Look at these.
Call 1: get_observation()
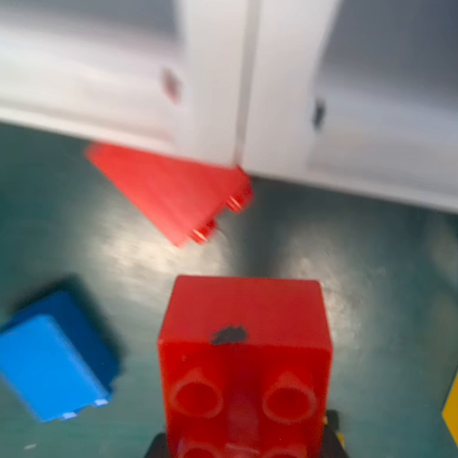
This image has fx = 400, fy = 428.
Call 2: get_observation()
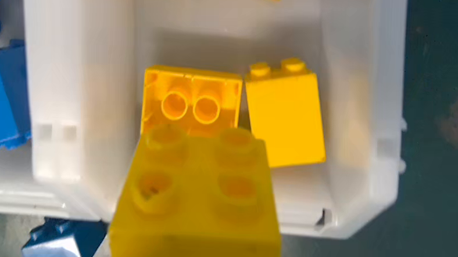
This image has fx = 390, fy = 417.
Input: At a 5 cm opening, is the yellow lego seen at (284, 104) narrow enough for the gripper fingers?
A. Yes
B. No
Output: A
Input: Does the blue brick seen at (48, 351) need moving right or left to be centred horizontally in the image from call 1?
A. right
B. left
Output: A
